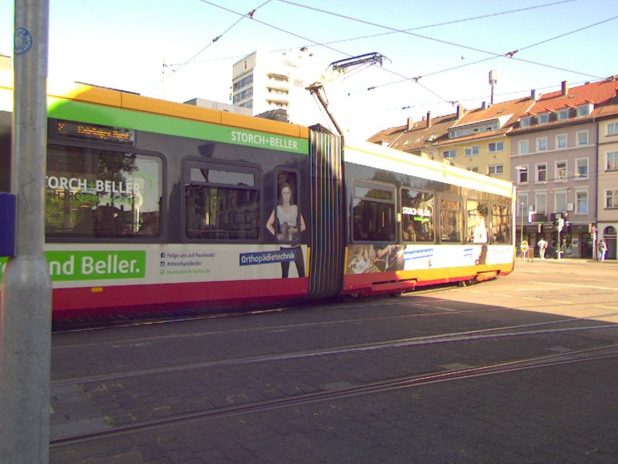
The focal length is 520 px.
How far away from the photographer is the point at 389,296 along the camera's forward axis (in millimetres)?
11695

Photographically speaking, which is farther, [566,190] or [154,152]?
[566,190]

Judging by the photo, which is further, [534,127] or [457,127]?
[457,127]

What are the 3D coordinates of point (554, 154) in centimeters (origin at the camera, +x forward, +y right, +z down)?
(6190, 2745, -842)

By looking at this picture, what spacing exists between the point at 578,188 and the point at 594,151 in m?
4.03

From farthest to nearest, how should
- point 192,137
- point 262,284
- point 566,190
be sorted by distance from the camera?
point 566,190, point 262,284, point 192,137

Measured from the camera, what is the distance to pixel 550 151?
205 ft

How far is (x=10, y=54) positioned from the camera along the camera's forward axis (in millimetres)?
1493

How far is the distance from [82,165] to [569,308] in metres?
9.61

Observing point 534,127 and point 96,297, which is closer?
point 96,297

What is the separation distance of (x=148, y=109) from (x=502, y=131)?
65300 mm

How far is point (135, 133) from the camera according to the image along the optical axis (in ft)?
23.3

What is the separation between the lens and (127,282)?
7.01 meters

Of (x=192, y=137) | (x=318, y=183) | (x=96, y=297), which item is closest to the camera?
(x=96, y=297)

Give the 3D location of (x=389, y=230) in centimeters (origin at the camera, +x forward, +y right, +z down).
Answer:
(1329, 198, -3)

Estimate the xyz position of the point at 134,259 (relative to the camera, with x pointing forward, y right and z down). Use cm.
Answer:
(707, -246, 37)

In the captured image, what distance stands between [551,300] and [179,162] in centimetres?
871

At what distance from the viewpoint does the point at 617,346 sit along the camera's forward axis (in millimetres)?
7143

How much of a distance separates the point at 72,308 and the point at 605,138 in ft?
204

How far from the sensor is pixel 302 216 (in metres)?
9.28

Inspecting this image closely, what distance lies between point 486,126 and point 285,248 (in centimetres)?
6586

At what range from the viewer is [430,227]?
532 inches

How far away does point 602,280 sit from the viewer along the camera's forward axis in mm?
17550
